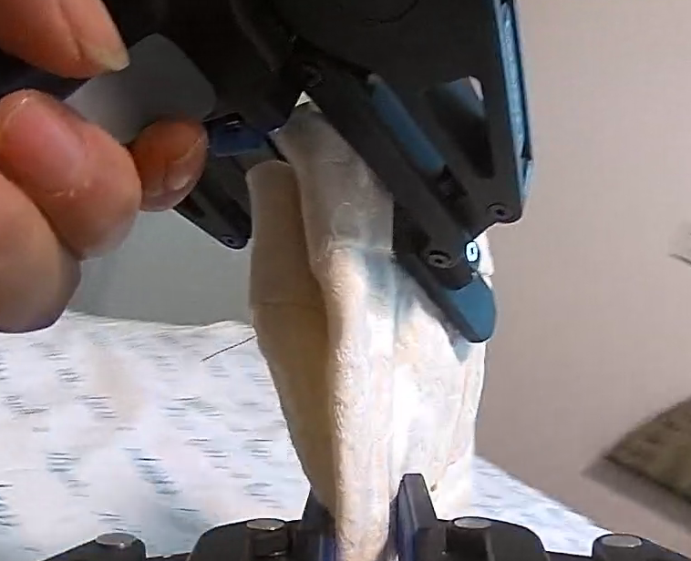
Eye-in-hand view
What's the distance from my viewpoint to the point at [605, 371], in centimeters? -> 163.3 cm, roughly.
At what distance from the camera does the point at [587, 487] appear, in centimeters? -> Estimated at 158.9 cm.
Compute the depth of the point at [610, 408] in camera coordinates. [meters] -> Its depth is about 1.607 m.
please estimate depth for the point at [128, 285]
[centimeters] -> It's about 146.6 cm away.
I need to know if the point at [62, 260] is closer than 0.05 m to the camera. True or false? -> false
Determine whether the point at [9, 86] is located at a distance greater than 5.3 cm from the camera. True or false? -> true
